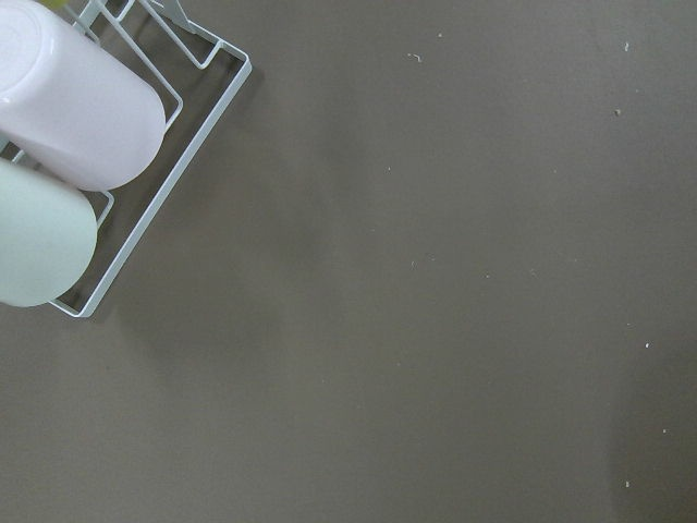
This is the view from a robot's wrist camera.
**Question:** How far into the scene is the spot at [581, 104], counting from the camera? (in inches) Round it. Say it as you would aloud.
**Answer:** fifteen inches

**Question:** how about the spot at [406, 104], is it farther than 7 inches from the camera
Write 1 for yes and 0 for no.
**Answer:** 1

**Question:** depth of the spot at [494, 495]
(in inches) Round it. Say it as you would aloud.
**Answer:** fourteen inches

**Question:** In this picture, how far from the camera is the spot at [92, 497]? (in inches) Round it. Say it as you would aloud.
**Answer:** fourteen inches

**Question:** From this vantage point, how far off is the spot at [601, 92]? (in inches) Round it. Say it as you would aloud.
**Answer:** fifteen inches

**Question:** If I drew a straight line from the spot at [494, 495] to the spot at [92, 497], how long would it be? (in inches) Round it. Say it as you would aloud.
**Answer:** eleven inches

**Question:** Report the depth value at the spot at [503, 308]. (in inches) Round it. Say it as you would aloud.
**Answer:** fourteen inches

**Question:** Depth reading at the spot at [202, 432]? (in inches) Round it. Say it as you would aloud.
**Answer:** fourteen inches

